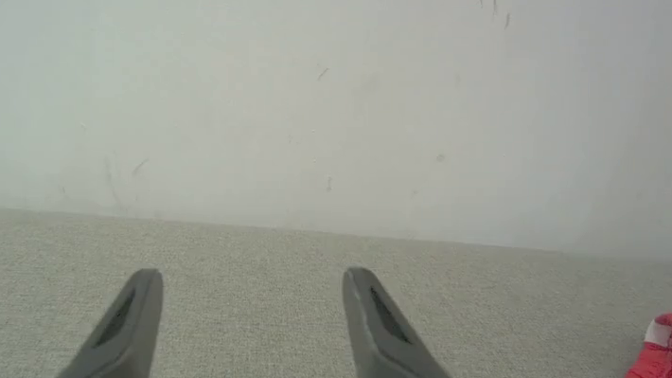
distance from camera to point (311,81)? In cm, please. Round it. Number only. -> 52
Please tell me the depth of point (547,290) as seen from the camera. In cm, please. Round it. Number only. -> 40
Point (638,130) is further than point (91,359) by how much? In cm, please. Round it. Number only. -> 53
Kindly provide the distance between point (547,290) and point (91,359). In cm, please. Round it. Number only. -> 39
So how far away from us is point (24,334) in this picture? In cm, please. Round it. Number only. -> 24
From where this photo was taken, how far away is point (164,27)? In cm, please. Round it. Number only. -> 47
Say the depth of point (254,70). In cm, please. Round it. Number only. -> 51
